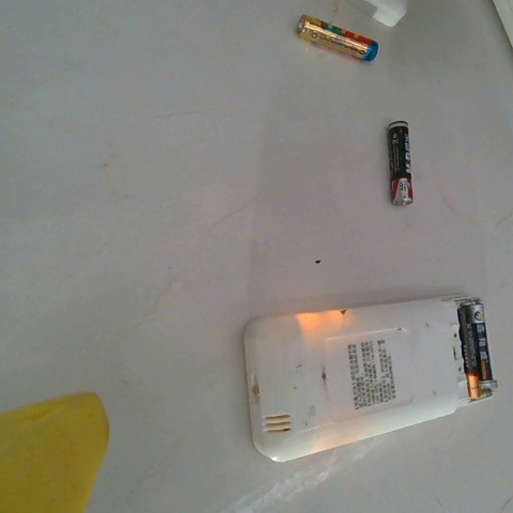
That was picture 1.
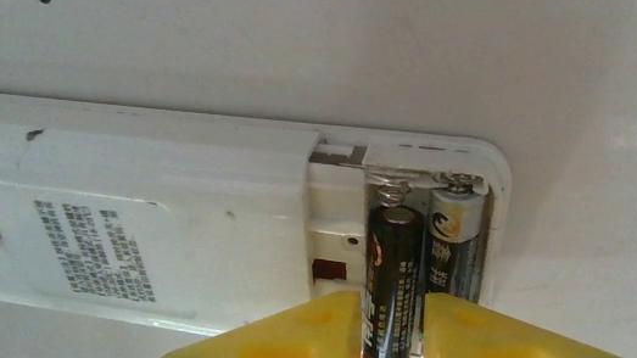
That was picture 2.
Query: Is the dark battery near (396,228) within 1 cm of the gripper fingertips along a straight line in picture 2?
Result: No
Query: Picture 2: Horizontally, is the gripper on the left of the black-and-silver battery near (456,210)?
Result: Yes
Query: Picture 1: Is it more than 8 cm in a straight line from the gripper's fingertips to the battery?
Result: Yes
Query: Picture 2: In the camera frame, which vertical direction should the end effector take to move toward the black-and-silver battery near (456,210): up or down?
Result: up
